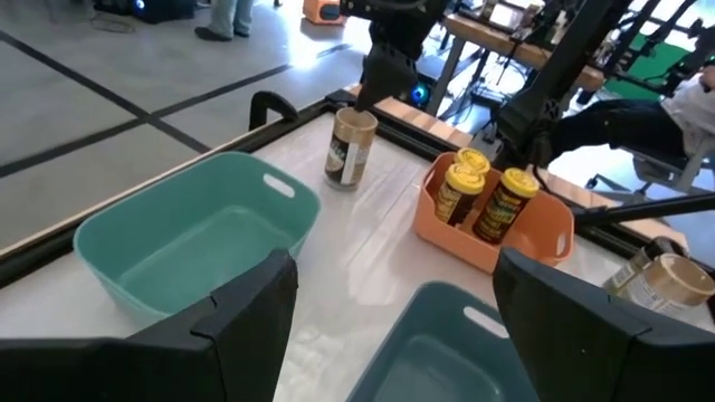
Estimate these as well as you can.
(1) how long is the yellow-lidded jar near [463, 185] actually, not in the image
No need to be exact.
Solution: ~3 in
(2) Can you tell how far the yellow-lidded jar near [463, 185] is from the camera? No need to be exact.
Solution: ~18 in
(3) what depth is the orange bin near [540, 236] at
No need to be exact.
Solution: ~21 in
